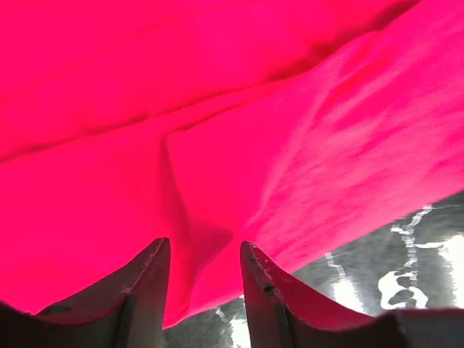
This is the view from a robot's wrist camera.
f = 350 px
What lateral correction lines the TCP up with the red cloth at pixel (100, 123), in cm?
left 4.6 centimetres
How far forward of the tool tip is the red cloth, along the tool axis, in cm?
4.3 centimetres
